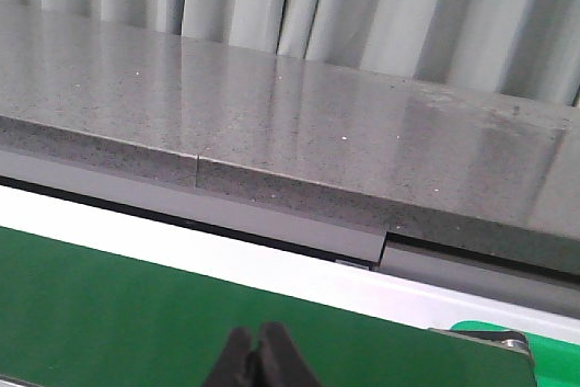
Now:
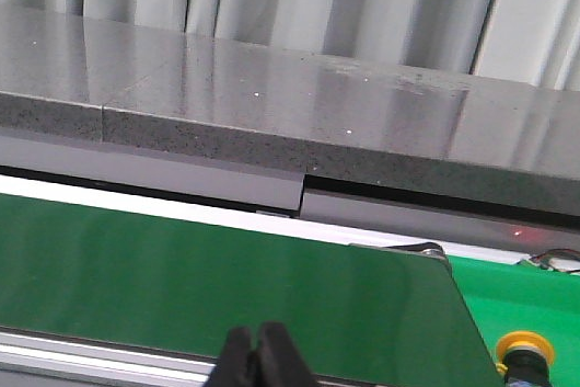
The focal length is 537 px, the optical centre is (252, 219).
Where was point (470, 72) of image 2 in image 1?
[575, 101]
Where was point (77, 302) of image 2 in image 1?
[170, 382]
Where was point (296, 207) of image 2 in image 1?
[376, 259]
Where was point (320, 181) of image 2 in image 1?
[402, 238]
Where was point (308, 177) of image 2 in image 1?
[390, 234]
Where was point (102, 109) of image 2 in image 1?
[197, 158]
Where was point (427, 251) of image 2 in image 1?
[509, 342]
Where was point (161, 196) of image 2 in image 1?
[245, 239]
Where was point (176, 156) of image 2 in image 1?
[262, 204]
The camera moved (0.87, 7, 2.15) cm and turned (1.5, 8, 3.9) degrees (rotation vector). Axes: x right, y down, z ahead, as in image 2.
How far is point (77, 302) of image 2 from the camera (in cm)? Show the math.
Same point in image 1: (170, 382)
Lens distortion: small
Corrected for the turn = (170, 382) rotated by (-1.5, -8, -3.9) degrees = (102, 411)
Parallax in y = 411 - 302 = 109 px
Pixels from centre = 411 - 219 = 192 px
Depth = (focal length × move down - pixels from centre × move ahead) / parallax = (537 × 7 - 192 × 2.15) / 109 = (3759 - 412.8) / 109 = 3346.2 / 109 = 30.7 cm
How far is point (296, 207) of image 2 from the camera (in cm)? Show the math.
Same point in image 1: (376, 259)
Lens distortion: small
Corrected for the turn = (376, 259) rotated by (-1.5, -8, -3.9) degrees = (302, 266)
Parallax in y = 266 - 207 = 59 px
Pixels from centre = 266 - 219 = 47 px
Depth = (focal length × move down - pixels from centre × move ahead) / parallax = (537 × 7 - 47 × 2.15) / 59 = (3759 - 101.05) / 59 = 3657.95 / 59 = 62.0 cm
